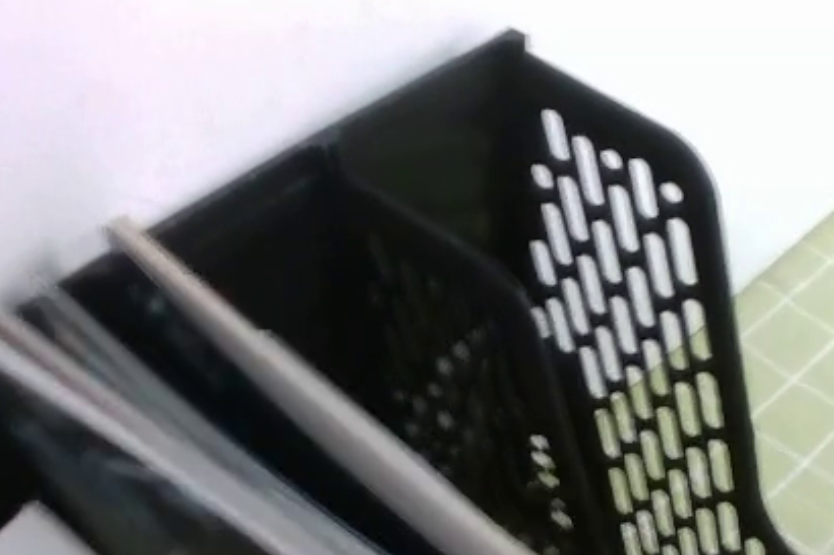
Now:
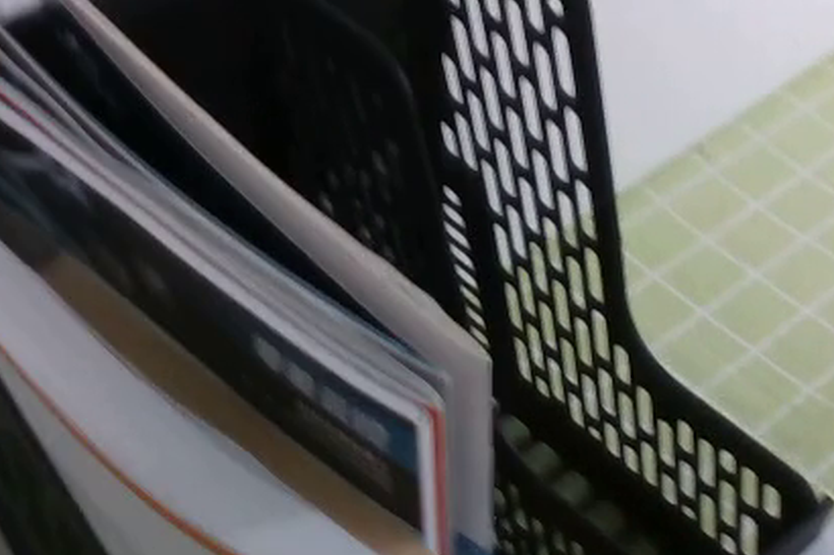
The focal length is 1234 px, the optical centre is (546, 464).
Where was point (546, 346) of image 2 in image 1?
[660, 533]
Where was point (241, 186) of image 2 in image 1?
[392, 488]
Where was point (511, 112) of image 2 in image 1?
[617, 300]
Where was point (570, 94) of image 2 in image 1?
[690, 283]
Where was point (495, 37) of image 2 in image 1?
[597, 224]
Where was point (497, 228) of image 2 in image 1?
[599, 414]
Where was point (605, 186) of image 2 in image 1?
[735, 378]
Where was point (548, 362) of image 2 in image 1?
[663, 548]
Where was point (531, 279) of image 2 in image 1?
[643, 465]
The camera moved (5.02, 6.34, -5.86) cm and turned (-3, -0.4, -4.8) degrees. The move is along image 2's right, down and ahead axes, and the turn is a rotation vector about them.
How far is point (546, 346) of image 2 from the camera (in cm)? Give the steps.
In image 1: (660, 533)
Lens distortion: small
Corrected for the turn = (660, 533) rotated by (3, 0.4, 4.8) degrees = (665, 478)
Disparity in y = 478 - 346 = 132 px
Pixels from centre = 478 - 464 = 14 px
Depth = (focal length * move down - pixels from centre * move ahead) / disparity = (1234 * 6.34 - 14 * (-5.86)) / 132 = (7823.56 - (-82.04)) / 132 = 7905.6 / 132 = 59.9 cm
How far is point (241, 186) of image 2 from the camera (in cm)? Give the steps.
In image 1: (392, 488)
Lens distortion: small
Corrected for the turn = (392, 488) rotated by (3, 0.4, 4.8) degrees = (402, 411)
Disparity in y = 411 - 186 = 225 px
Pixels from centre = 411 - 464 = -53 px
Depth = (focal length * move down - pixels from centre * move ahead) / disparity = (1234 * 6.34 - (-53) * (-5.86)) / 225 = (7823.56 - 310.58) / 225 = 7512.98 / 225 = 33.4 cm
